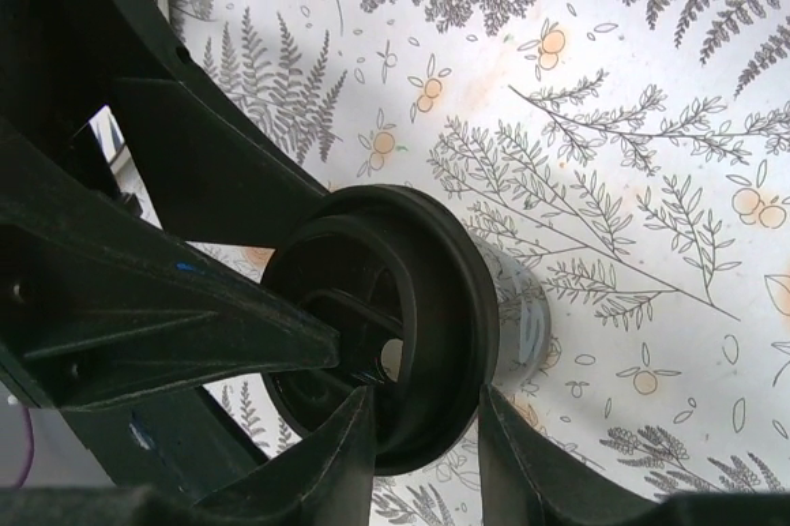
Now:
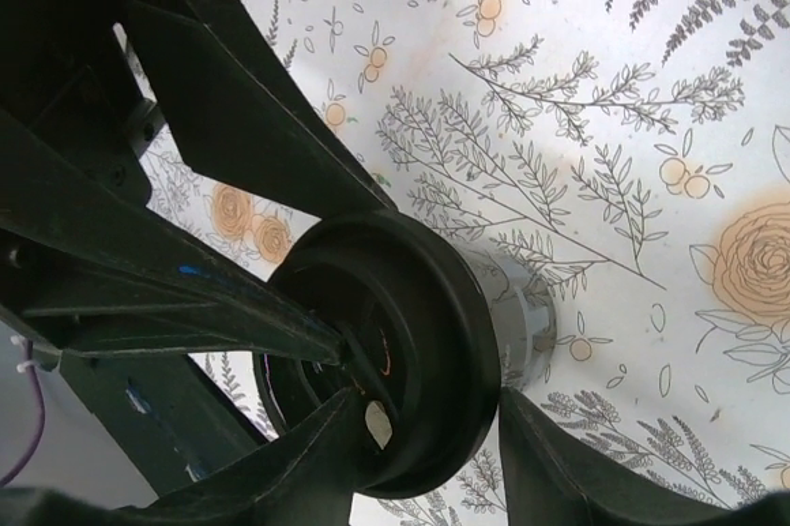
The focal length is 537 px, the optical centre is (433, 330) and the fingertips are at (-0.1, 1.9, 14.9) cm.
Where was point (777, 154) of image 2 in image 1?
out of view
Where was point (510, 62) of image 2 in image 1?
[573, 94]
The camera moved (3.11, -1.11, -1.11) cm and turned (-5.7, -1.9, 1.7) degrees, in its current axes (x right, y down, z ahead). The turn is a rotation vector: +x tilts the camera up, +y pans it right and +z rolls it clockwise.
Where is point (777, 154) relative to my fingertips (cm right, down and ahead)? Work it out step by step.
Match in image 1: out of view, so can't triangulate
Depth ≈ 17.9 cm
Right of the camera = (x - centre x) · depth / focal length = (777 - 433) · 17.9 / 537 = 11.5 cm
Down from the camera = (y - centre y) · depth / focal length = (154 - 330) · 17.9 / 537 = -5.9 cm
Offset = (right, down, depth) - fingertips = (11.5, -5.9, 17.9) - (-0.1, 1.9, 14.9) = (11.6, -7.8, 3.0) cm
Between the fingers? no
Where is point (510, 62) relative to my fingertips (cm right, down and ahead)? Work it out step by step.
Match in image 1: (573, 94)
Lens distortion: small
With the camera's turn undone = (573, 94) rotated by (5.7, 1.9, -1.7) degrees = (592, 20)
Shift in x = 592 - 510 = 82 px
Pixels from centre = 592 - 433 = 159 px
Depth = (focal length · move right - pixels from centre · move ahead) / shift = (537 · 3.11 - 159 · (-1.11)) / 82 = (1670.07 - (-176.49)) / 82 = 1846.56 / 82 = 22.5 cm
Right of the camera = (x - centre x) · depth / focal length = (510 - 433) · 22.5 / 537 = 3.2 cm
Down from the camera = (y - centre y) · depth / focal length = (62 - 330) · 22.5 / 537 = -11.2 cm
Offset = (right, down, depth) - fingertips = (3.2, -11.2, 22.5) - (-0.1, 1.9, 14.9) = (3.3, -13.1, 7.6) cm
Between the fingers? no
